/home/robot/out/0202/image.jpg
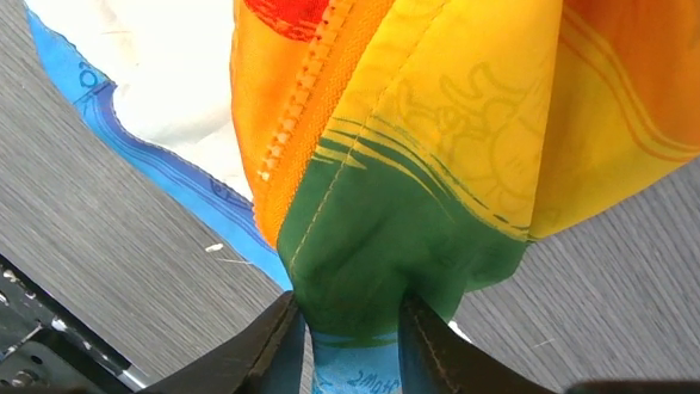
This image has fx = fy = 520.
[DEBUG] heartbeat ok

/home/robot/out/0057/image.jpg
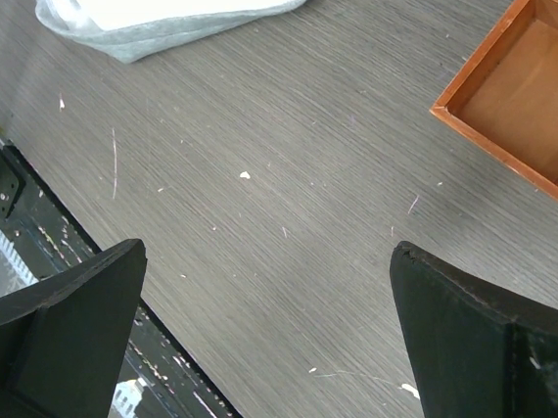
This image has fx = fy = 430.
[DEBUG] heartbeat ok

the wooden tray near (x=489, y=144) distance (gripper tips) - 180 millimetres
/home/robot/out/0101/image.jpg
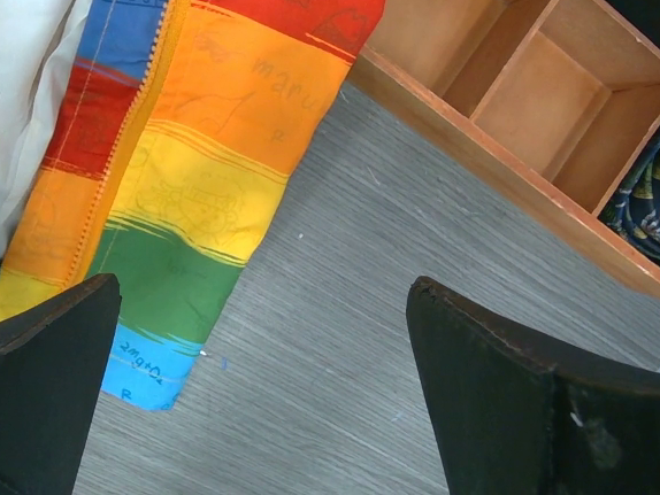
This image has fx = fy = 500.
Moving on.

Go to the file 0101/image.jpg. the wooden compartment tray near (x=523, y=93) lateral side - Right
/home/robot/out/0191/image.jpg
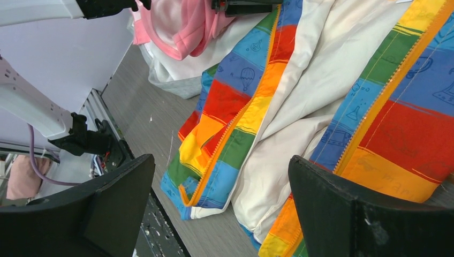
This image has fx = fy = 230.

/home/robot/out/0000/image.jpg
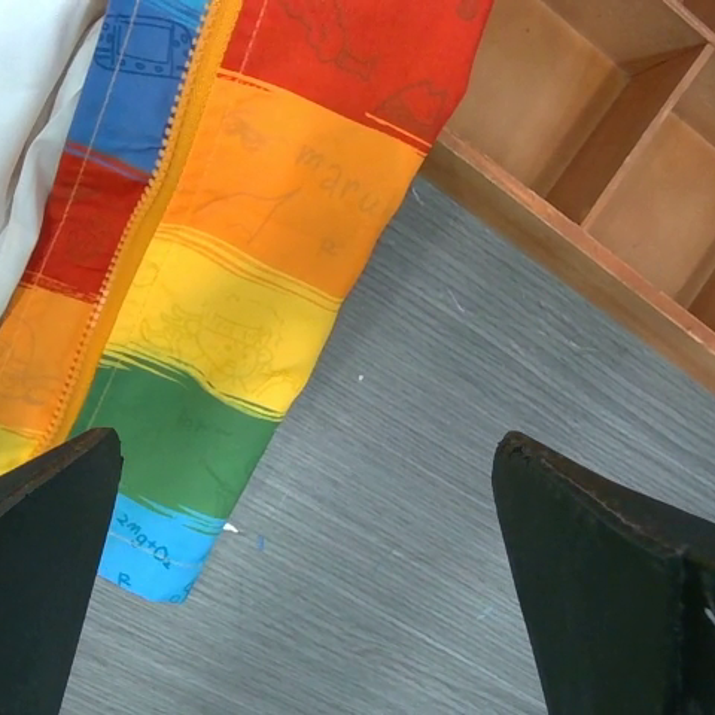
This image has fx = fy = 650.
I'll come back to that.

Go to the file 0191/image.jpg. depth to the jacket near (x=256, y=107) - 314 millimetres
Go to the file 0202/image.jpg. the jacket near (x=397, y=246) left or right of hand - Right
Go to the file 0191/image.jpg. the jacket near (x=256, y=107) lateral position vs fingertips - 47 millimetres right
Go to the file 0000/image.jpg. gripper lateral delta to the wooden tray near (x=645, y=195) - 150 millimetres right
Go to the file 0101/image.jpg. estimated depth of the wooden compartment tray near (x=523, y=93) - 284 millimetres
